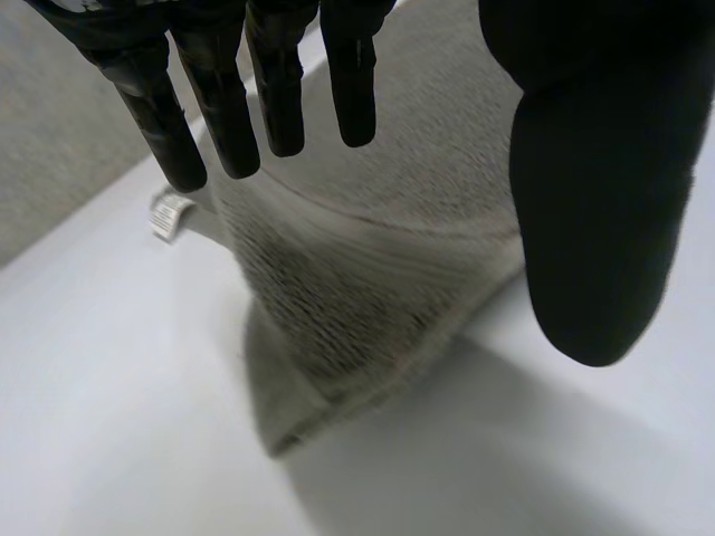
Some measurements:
The surface at 127,121 and the surface at 123,172 are 3 inches apart.
Along the camera's viewing axis, the surface at 54,144 is 23 inches out.
The distance from the camera to the surface at 32,120 comes out to 22 inches.
The segment joining the surface at 127,136 and the surface at 69,225 has a length of 6 inches.
For the surface at 120,210 versus the surface at 123,172, the deeper object is the surface at 123,172.
The range from the camera to the surface at 69,225 is 22 inches.
